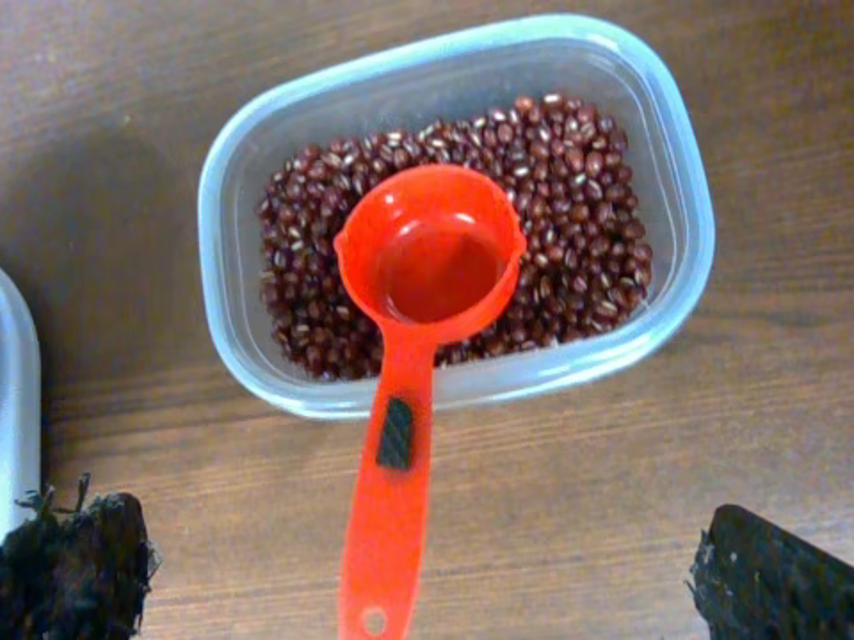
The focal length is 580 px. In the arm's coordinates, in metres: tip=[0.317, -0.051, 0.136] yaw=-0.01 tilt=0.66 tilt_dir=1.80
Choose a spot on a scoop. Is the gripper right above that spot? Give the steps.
Scoop: pixel (429, 246)
Where the gripper would land: (495, 478)
Offset right in the picture ≈ -0.019 m
Offset up in the picture ≈ 0.081 m
Picture right, in the arm's axes = (cos(yaw), sin(yaw)) = (cos(-0.01), sin(-0.01)) = (1.000, -0.010)
Picture up, in the arm's axes = (-sin(yaw), cos(yaw)) = (0.010, 1.000)
Move = offset right * picture right + offset up * picture up = -0.019 * (1.000, -0.010) + 0.081 * (0.010, 1.000) = (-0.018, 0.081) m
Target = tip + move = (0.317, -0.051) + (-0.018, 0.081) = (0.299, 0.030) m
Distance to move = sqrt((-0.018)^2 + 0.081^2) = 0.083 m
Lined up (within 0.02 m)? 0.083 >= 0.02, so no
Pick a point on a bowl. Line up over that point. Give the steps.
Bowl: pixel (458, 73)
Where the gripper would land: (495, 478)
Offset right in the picture ≈ -0.006 m
Offset up in the picture ≈ 0.137 m
Picture right, in the arm's axes = (cos(yaw), sin(yaw)) = (cos(-0.01), sin(-0.01)) = (1.000, -0.010)
Picture up, in the arm's axes = (-sin(yaw), cos(yaw)) = (0.010, 1.000)
Move = offset right * picture right + offset up * picture up = -0.006 * (1.000, -0.010) + 0.137 * (0.010, 1.000) = (-0.005, 0.137) m
Target = tip + move = (0.317, -0.051) + (-0.005, 0.137) = (0.312, 0.086) m
Distance to move = sqrt((-0.005)^2 + 0.137^2) = 0.137 m
Lined up to begin with (within 0.02 m)? 0.137 >= 0.02, so no
